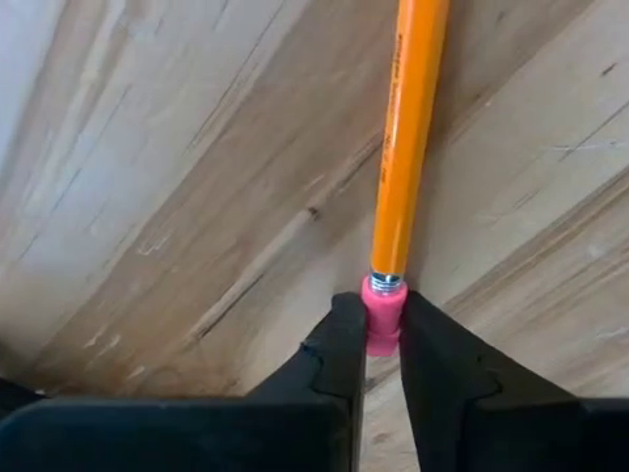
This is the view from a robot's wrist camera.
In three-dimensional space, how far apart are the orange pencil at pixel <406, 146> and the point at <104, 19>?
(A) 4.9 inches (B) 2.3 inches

B

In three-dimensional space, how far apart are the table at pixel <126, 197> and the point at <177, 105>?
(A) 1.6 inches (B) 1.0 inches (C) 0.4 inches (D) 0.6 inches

B

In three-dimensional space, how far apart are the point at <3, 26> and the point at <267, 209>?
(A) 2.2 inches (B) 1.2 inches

A

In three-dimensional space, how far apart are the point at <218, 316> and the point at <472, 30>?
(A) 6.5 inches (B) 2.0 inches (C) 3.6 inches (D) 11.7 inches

C

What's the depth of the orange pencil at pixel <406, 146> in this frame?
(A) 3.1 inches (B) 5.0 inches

A

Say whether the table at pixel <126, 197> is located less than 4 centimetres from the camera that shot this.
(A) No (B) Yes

A

